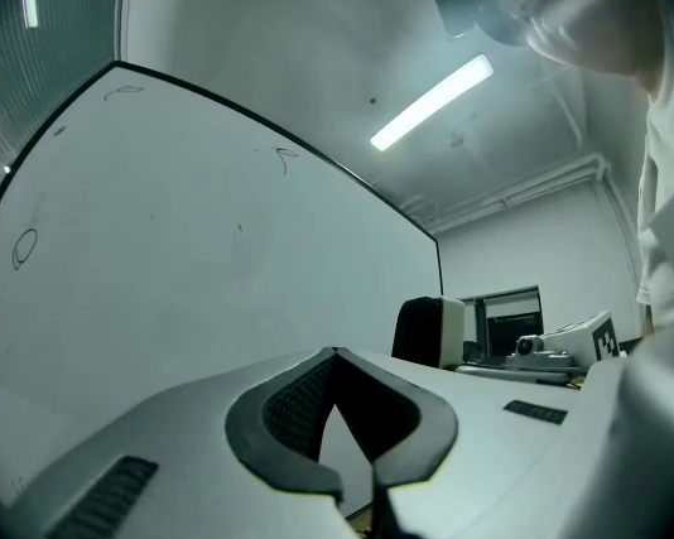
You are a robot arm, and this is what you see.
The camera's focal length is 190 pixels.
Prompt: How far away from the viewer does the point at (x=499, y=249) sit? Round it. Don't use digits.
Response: Two hundred fourteen centimetres.

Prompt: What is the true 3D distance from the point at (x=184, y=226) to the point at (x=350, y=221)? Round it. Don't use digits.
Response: Thirty-four centimetres.

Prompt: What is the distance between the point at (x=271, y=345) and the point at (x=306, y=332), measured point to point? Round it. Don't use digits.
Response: Six centimetres.

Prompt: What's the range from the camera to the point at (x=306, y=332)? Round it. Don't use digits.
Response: Thirty-two centimetres.

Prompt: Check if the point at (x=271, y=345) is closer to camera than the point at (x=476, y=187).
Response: Yep.

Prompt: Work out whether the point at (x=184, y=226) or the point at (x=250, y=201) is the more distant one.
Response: The point at (x=250, y=201).

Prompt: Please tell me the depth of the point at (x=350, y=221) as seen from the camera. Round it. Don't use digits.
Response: Forty-five centimetres.

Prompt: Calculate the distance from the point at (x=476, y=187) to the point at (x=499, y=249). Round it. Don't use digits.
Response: One hundred ten centimetres.

